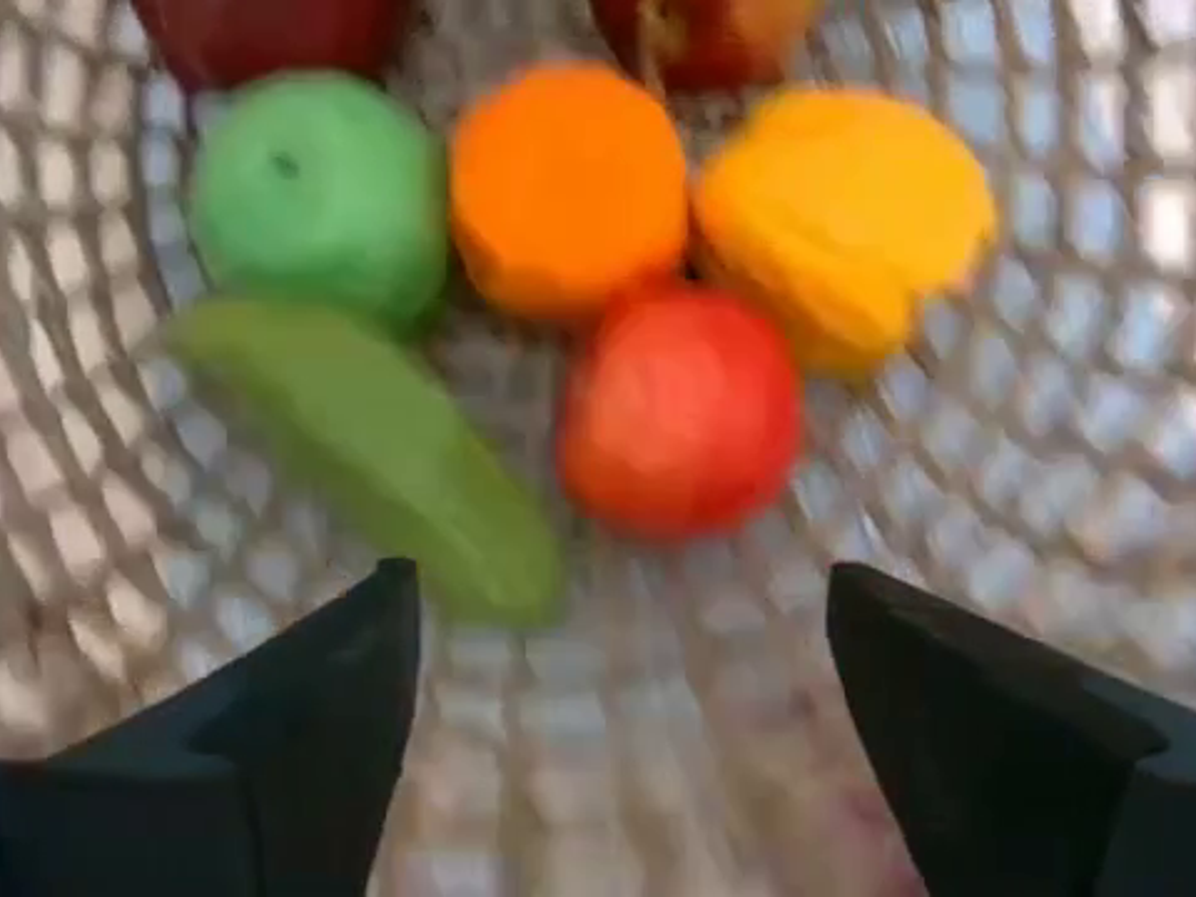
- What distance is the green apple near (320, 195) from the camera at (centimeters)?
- 21.8 centimeters.
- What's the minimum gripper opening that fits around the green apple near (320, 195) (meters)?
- 0.071 meters.
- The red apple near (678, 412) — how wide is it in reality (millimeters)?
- 64 millimeters.
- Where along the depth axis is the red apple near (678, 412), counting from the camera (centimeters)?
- 20.3 centimeters.
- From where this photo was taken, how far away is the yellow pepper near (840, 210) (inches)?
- 8.6 inches.
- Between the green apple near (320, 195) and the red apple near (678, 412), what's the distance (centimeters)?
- 11.3 centimeters.
